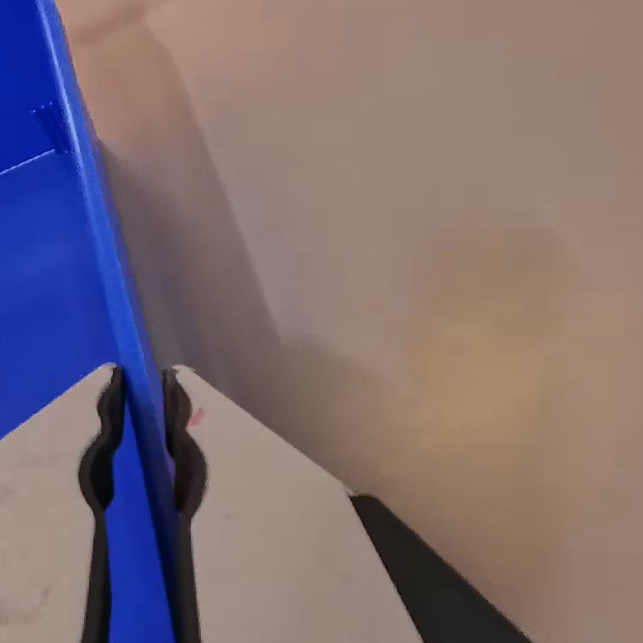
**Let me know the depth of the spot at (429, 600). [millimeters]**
81 millimeters

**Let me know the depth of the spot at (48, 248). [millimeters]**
274 millimeters

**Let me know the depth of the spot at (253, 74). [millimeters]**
318 millimeters

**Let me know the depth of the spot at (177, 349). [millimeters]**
249 millimeters

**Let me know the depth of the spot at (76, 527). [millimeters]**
81 millimeters

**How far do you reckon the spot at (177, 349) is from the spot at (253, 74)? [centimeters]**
14 centimeters

